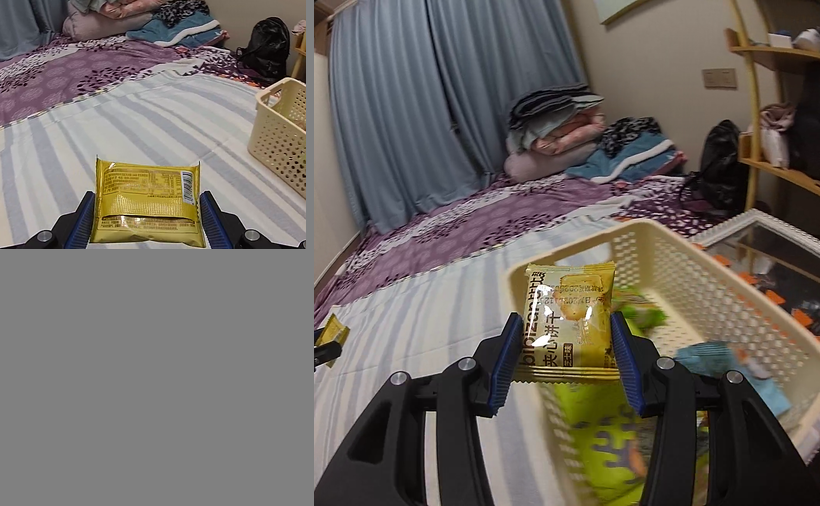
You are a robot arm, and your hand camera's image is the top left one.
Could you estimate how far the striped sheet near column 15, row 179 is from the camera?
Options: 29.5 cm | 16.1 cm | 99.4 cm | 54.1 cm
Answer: 29.5 cm
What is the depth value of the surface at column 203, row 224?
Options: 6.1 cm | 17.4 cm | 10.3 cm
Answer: 10.3 cm
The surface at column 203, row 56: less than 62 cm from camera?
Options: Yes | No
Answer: No
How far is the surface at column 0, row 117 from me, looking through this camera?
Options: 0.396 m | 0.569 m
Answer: 0.569 m
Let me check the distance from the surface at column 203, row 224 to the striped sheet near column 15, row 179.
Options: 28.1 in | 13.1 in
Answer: 13.1 in
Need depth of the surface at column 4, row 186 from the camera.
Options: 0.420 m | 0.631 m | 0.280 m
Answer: 0.280 m
